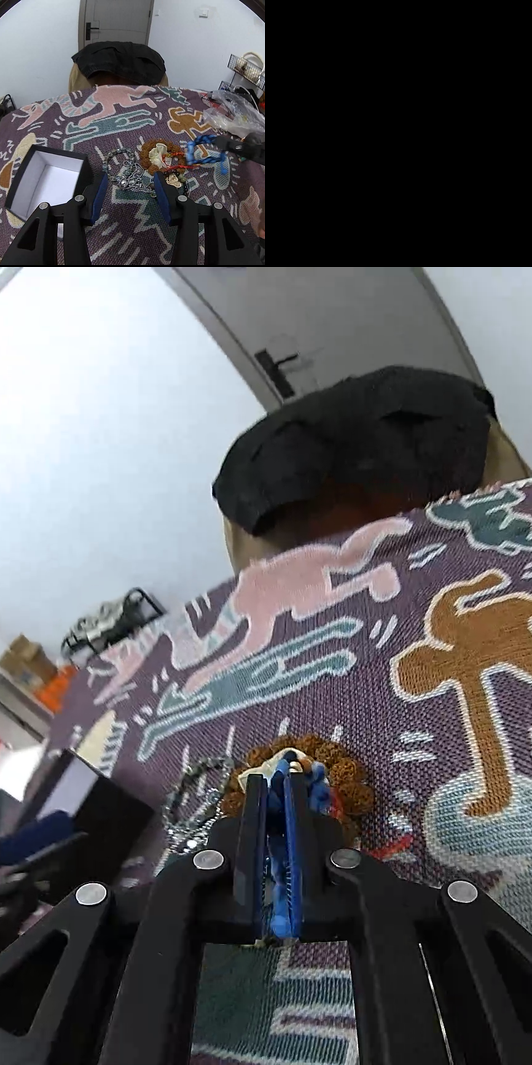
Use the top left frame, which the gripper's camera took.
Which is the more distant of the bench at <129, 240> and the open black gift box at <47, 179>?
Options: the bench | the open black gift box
the open black gift box
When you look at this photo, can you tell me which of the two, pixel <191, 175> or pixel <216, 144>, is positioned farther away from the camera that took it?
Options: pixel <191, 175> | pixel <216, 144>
pixel <191, 175>
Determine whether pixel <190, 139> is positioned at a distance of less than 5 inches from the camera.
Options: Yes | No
No
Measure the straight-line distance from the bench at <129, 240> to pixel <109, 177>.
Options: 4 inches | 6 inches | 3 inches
4 inches
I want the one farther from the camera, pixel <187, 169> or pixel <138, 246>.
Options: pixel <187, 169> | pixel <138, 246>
pixel <187, 169>
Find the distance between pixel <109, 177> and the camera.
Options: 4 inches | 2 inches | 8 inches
8 inches
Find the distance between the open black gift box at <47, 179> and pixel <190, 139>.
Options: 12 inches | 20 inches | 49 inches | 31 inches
12 inches
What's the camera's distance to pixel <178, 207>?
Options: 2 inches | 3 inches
3 inches
